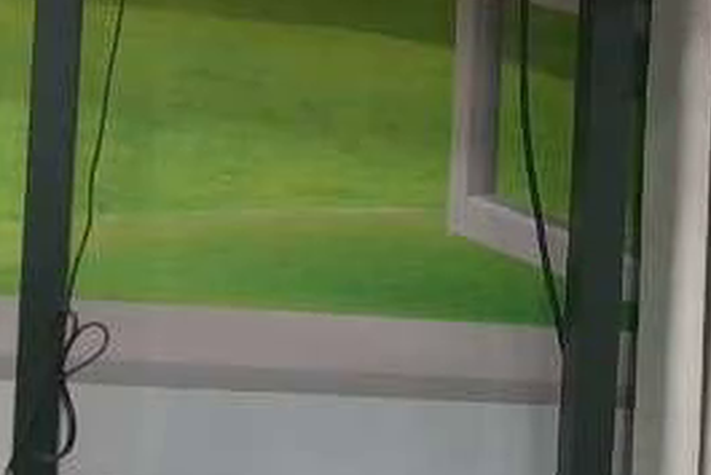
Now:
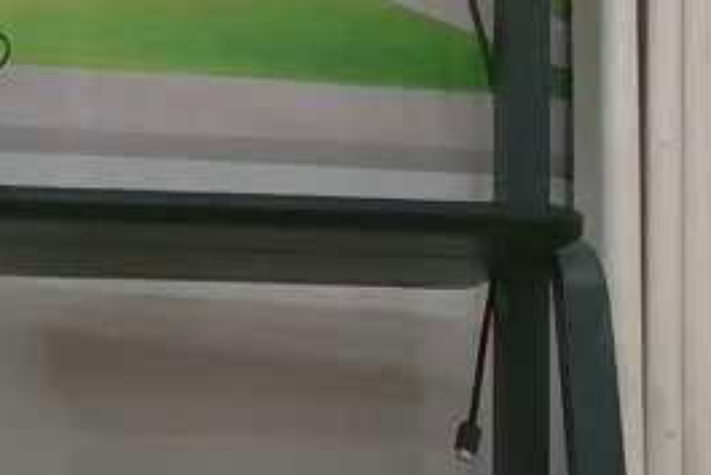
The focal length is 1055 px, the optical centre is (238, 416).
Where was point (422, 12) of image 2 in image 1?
[495, 247]
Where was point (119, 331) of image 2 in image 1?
out of view
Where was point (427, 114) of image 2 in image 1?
[496, 347]
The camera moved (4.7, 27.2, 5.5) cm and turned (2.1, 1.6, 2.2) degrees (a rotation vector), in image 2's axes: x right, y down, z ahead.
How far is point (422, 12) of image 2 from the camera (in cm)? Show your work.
Match in image 1: (495, 247)
Lens distortion: small
Without the rotation = (495, 247) rotated by (-2.1, -1.6, -2.2) degrees = (457, 278)
Parallax in y = 278 - 12 = 266 px
Pixels from centre = 278 - 416 = -138 px
Depth = (focal length · move down - pixels from centre · move ahead) / parallax = (1055 · 27.2 - (-138) · 5.5) / 266 = (28696 - (-759)) / 266 = 29455 / 266 = 110.7 cm
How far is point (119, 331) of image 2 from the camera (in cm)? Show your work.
Match in image 1: out of view, so can't triangulate
Depth by eye ≈ 103.9 cm
